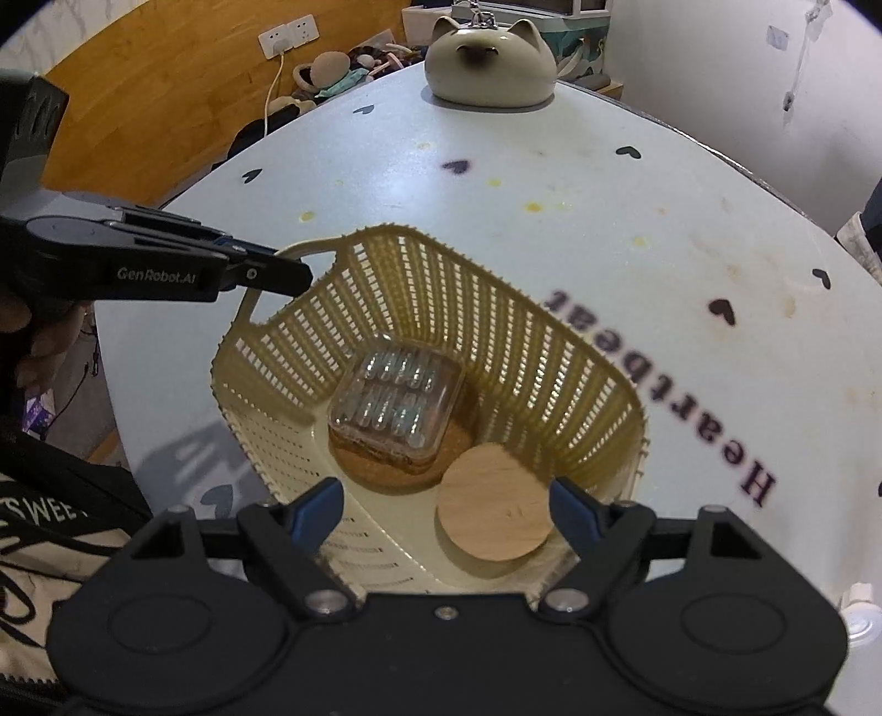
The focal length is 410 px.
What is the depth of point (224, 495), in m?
0.25
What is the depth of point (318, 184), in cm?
39.7
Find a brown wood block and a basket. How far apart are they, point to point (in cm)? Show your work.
Brown wood block: pixel (494, 515), depth ≈ 21.2 cm
Basket: pixel (552, 399), depth ≈ 21.1 cm
Offset across the image ≈ 7.0 cm
Depth offset = 21.2 - 21.1 = 0.1 cm
Straight-line distance = √(offset across the image² + depth offset²) = √(7.0² + 0.1²) = 7.0 cm
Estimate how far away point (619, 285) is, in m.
0.30
